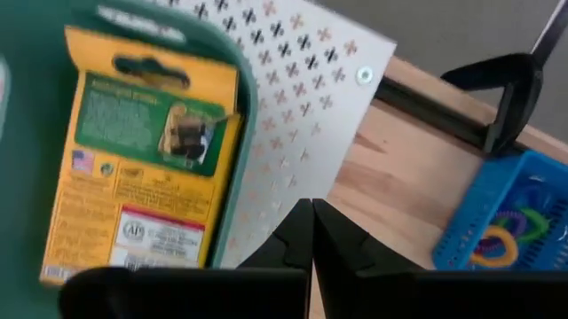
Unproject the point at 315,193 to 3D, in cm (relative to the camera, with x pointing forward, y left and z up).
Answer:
(16.6, -1.8, -1.8)

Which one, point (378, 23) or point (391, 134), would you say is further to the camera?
point (378, 23)

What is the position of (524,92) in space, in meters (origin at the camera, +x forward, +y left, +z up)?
(0.260, -0.219, 0.063)

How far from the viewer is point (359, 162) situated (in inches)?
12.07

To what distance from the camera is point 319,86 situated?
159 millimetres

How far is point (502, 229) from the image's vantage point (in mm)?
288

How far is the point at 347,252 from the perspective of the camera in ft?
0.215

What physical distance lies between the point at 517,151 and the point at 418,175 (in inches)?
3.65

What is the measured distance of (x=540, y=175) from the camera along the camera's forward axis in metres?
0.283

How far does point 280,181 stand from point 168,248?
6.7 cm

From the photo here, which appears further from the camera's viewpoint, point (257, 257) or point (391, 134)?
point (391, 134)

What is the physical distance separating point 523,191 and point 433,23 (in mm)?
1005

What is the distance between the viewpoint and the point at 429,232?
1.051ft

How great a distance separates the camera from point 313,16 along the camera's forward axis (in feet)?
0.505

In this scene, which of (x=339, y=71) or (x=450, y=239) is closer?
(x=339, y=71)

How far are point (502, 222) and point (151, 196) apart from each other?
338 millimetres

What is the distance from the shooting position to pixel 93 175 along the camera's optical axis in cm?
13.1

